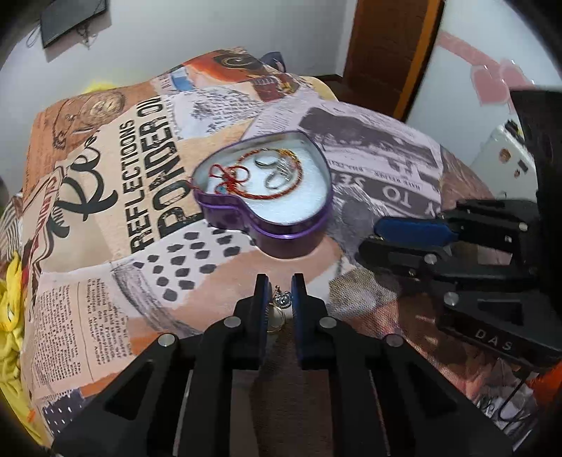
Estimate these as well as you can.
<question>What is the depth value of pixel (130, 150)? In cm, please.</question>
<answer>Looks like 20.1cm.</answer>
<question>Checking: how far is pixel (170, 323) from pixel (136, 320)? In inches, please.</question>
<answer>Roughly 0.9in.</answer>
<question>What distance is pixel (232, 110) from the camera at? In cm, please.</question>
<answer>The depth is 26.5cm.</answer>
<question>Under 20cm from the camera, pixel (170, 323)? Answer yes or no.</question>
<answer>yes</answer>
